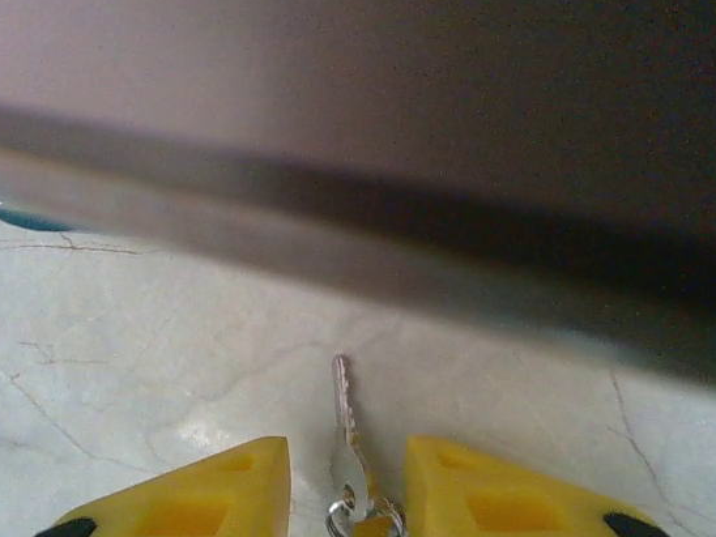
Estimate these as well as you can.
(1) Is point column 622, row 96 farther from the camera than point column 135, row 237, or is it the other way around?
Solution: point column 135, row 237
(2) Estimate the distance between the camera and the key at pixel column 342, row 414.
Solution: roughly 10.3 cm
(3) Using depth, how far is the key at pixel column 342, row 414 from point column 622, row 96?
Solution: roughly 7.7 cm
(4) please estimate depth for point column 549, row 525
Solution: roughly 6.7 cm
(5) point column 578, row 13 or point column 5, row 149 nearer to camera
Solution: point column 578, row 13
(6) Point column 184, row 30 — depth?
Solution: roughly 11.0 cm
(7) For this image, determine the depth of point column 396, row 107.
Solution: roughly 9.8 cm
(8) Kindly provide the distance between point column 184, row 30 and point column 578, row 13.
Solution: roughly 7.9 cm
